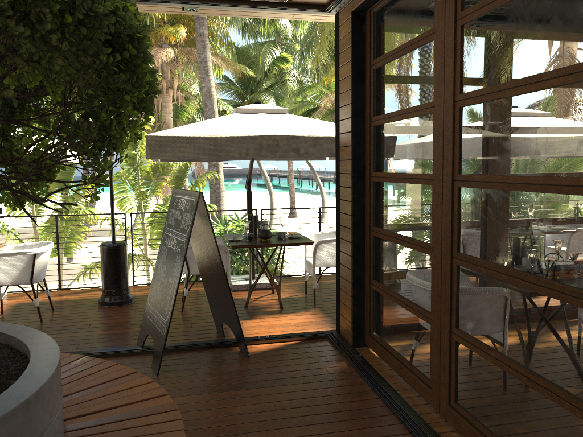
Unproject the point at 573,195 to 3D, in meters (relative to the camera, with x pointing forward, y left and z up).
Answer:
(2.06, -1.15, 0.05)

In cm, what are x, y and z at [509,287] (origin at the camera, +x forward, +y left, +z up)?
(247, -107, -38)

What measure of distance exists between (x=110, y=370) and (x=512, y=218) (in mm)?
2179

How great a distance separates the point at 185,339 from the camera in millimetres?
4642

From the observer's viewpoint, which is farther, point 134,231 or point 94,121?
point 134,231

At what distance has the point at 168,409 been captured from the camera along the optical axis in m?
2.20

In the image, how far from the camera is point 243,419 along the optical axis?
10.4 ft

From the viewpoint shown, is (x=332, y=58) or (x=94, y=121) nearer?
(x=94, y=121)

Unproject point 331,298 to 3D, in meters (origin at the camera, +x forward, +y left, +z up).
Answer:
(6.04, -0.48, -1.07)

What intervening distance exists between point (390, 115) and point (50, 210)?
5097 cm

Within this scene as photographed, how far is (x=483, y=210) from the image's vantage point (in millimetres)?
2664

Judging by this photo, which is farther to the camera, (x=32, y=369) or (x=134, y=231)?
(x=134, y=231)

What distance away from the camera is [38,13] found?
1.06 meters

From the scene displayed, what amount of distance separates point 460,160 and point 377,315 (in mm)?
1764

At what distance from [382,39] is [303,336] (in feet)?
8.68

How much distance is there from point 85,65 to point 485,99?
203cm

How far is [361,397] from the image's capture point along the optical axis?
136 inches

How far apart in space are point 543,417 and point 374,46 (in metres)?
2.91

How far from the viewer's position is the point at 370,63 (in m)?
4.11

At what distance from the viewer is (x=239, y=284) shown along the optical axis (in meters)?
6.43

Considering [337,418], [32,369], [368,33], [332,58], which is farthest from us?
[332,58]

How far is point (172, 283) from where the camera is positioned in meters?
4.00

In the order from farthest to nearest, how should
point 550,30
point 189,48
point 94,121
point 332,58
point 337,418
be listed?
point 332,58
point 189,48
point 337,418
point 550,30
point 94,121
